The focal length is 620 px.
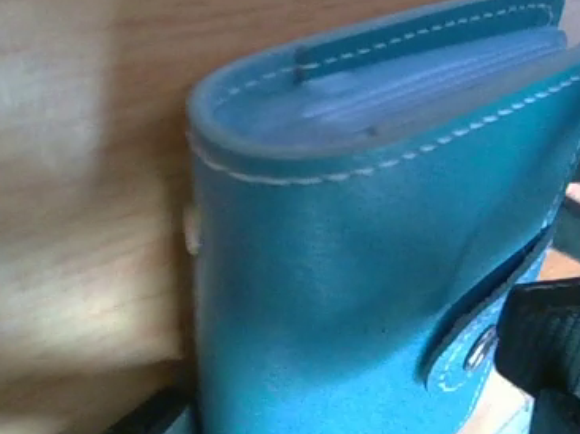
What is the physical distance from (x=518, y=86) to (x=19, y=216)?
59mm

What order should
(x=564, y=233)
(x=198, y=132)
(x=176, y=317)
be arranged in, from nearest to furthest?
(x=198, y=132) < (x=176, y=317) < (x=564, y=233)

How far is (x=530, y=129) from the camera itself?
0.082 meters

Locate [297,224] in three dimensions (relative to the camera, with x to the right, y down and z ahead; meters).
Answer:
(0.001, 0.001, 0.063)

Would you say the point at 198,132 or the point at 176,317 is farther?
the point at 176,317

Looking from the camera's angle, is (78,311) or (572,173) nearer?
(78,311)

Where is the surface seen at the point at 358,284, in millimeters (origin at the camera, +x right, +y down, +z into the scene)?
(8, 8, 74)

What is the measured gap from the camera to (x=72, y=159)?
64 mm

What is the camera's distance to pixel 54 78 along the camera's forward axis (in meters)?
0.058

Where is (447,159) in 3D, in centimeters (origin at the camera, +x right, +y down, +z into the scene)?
(1.9, -0.7, 7.2)

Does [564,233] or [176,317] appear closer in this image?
[176,317]

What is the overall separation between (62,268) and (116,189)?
11 millimetres

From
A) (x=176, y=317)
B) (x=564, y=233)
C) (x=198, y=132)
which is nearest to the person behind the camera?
(x=198, y=132)

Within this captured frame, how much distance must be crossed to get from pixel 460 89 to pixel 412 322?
1.33 inches

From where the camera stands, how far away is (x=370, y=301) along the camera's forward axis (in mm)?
78

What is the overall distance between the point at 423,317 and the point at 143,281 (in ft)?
0.131

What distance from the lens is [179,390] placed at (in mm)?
97

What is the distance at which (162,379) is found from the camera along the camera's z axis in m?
0.094

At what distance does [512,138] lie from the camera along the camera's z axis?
80 millimetres

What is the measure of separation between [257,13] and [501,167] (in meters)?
0.038

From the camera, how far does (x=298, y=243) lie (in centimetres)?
6.5

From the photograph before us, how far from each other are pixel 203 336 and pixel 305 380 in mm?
14

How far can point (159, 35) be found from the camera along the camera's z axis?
63 mm
